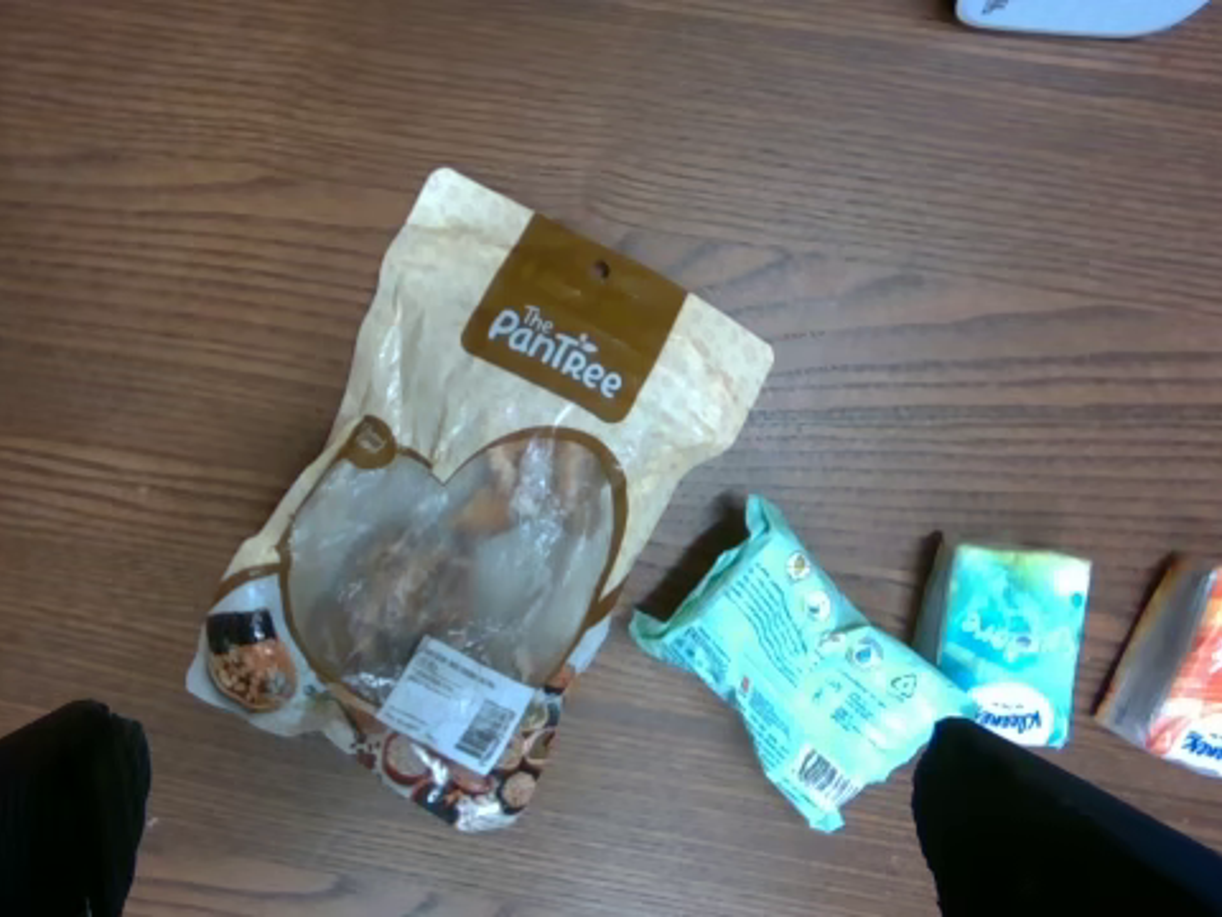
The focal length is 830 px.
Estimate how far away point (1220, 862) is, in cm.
6.3
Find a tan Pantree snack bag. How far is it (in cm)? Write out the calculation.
Location: (556, 380)
Edge pixels: (355, 755), (609, 250)
Size in the image = sqrt((609 - 355)^2 + (755 - 250)^2) = 565 px
Real size: about 21.7 cm
Depth = focal length * real size / size in the image = 830 * 21.7 / 565 = 31.9 cm
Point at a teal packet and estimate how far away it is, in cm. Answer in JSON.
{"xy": [838, 696], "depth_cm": 31.0}
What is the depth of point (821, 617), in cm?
30.7
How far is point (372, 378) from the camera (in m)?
0.326
